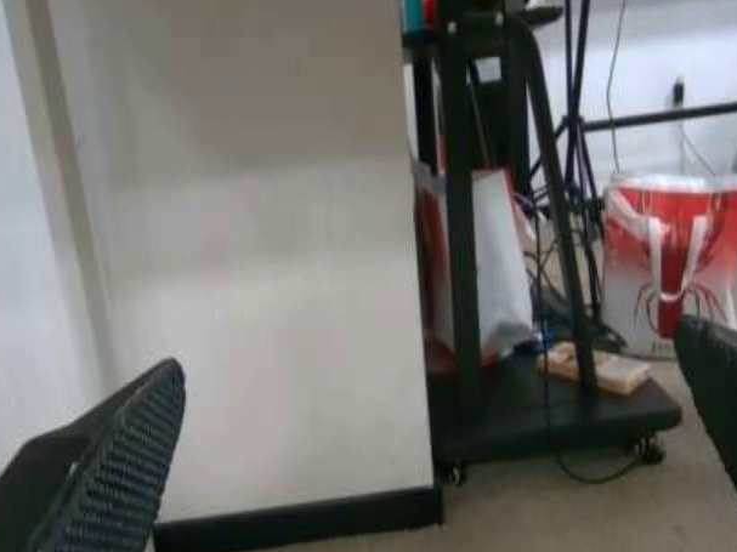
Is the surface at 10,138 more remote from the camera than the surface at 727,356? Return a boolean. true
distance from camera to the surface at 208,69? Maybe 78.6 cm.
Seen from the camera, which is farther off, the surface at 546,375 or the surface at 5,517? The surface at 546,375, by depth.
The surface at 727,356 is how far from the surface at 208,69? Close to 76.8 cm.
